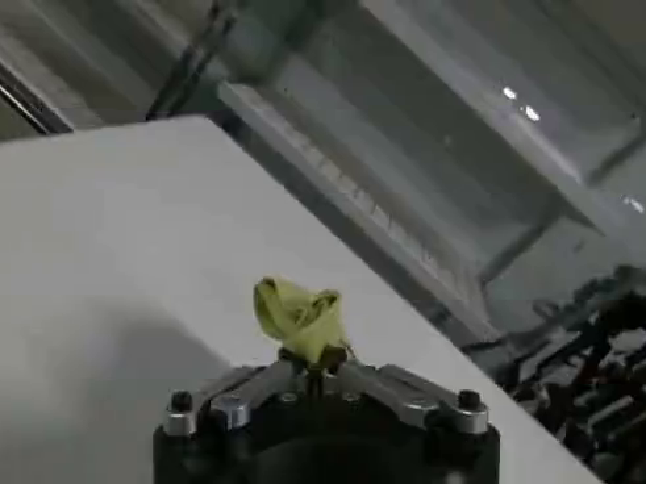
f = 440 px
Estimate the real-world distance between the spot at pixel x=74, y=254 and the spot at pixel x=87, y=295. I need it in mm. around 33 mm
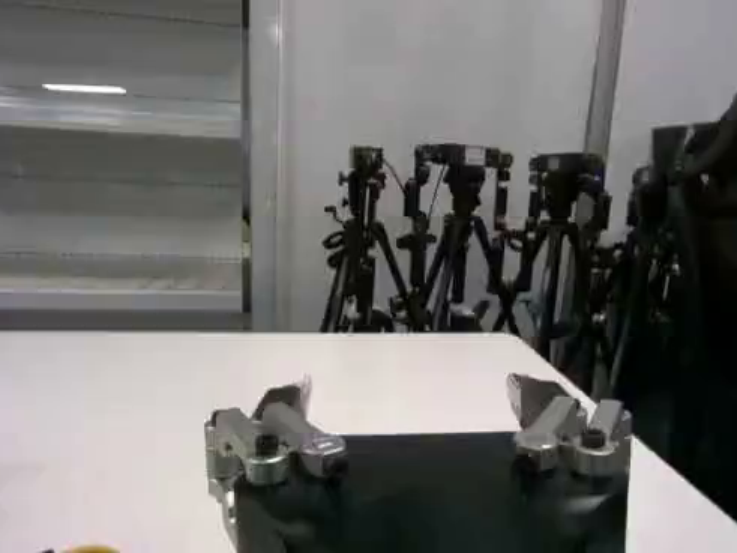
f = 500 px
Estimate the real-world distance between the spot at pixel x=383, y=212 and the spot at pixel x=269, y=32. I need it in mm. around 612 mm
